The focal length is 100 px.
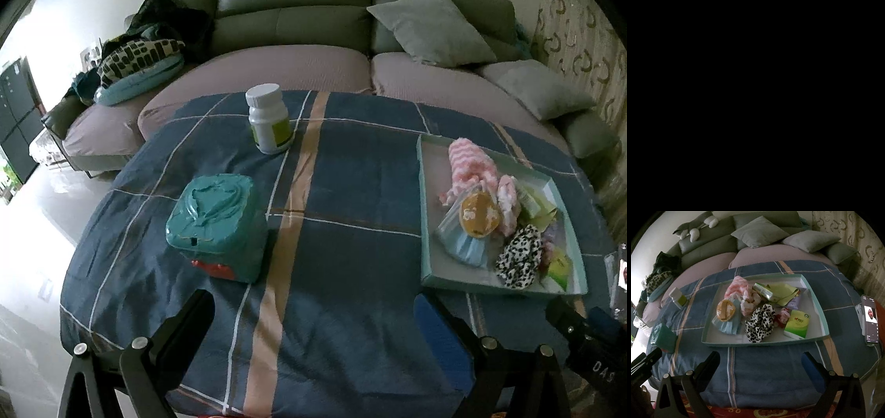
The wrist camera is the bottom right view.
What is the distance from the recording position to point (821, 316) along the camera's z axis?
8.21 inches

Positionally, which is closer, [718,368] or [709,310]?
[718,368]

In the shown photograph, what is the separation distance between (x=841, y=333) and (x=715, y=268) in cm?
75.0

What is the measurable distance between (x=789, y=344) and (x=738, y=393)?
14.6 centimetres

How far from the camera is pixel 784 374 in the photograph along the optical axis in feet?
0.547

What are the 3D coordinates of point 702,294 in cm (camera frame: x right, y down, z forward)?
(-24.8, -12.6, 35.6)

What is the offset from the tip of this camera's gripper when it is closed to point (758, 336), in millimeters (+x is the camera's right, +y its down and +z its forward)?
(-3, -10, 66)

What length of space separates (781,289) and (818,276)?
0.672ft

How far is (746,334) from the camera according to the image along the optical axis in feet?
0.748

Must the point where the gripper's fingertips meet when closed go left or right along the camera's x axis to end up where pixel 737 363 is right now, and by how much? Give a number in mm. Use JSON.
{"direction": "left", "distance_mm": 48}

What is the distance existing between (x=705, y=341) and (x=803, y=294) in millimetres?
305

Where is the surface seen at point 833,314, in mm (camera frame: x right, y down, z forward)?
(209, -25, 219)

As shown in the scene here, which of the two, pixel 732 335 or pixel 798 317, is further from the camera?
pixel 732 335

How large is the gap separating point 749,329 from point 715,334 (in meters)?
0.099

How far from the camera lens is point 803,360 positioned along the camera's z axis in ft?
0.318

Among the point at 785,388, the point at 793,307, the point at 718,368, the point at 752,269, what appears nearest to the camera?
the point at 785,388

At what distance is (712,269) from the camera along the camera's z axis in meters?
0.541

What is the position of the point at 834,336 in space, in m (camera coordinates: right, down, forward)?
(0.183, 0.033, 0.187)

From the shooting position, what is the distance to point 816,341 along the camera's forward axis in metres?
0.191

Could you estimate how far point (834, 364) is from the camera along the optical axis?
0.154 m

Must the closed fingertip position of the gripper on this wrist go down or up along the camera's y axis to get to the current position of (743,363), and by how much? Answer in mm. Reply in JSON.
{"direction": "down", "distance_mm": 48}

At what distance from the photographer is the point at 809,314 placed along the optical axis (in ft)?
0.760

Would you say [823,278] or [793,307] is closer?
[793,307]

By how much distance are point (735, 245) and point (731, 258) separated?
292mm

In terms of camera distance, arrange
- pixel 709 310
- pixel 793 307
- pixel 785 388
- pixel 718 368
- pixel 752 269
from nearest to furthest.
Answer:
pixel 785 388, pixel 718 368, pixel 793 307, pixel 709 310, pixel 752 269

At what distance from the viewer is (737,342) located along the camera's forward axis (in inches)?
8.71

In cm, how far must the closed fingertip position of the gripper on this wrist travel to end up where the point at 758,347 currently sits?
7.8
